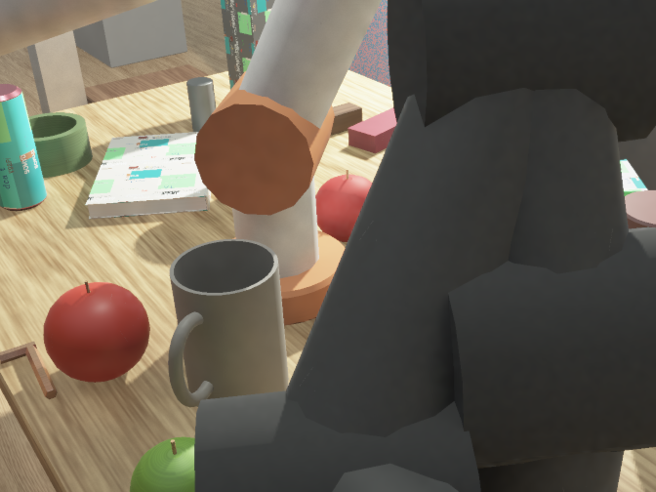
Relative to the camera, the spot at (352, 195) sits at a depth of eighty centimetres.
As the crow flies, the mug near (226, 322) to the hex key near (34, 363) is twenty centimetres.
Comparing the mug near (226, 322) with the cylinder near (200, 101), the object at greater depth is the cylinder.
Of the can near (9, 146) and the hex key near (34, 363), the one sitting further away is the can.
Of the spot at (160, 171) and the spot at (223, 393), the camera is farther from the spot at (160, 171).
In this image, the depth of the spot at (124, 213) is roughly ninety-two centimetres.
